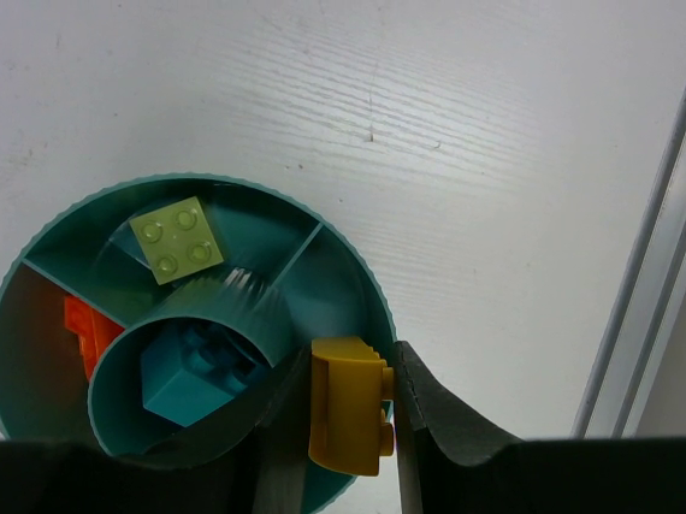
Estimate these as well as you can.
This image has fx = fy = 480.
Question: Looking through the camera, how would the pale green lego @ (173, 234) have to move, left/right, up/down and forward/back, to end up at the round teal bowl @ (305, 288)?
[A] 58 millimeters left, then 24 millimeters up, then 6 millimeters forward
[B] 58 millimeters left, then 24 millimeters down, then 6 millimeters forward
[C] 58 millimeters right, then 24 millimeters up, then 6 millimeters forward
[D] 58 millimeters right, then 24 millimeters down, then 6 millimeters forward
Answer: D

Question: width of the pale green lego @ (173, 234) less than 43 millimeters?
[A] No
[B] Yes
Answer: B

